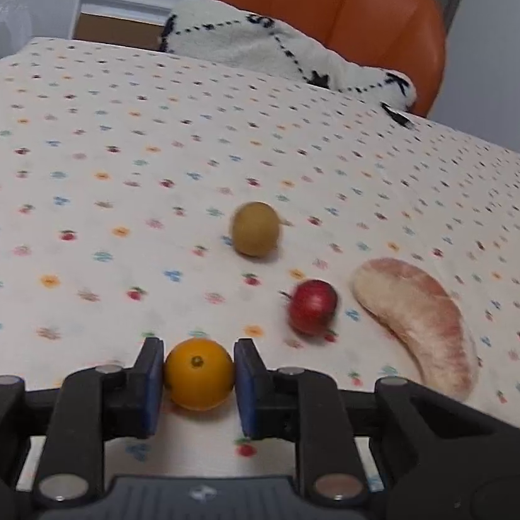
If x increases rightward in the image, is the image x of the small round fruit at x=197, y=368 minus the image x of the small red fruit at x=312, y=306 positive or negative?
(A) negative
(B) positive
A
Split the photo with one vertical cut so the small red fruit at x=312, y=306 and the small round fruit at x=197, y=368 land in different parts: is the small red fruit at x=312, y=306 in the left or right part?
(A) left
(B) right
B
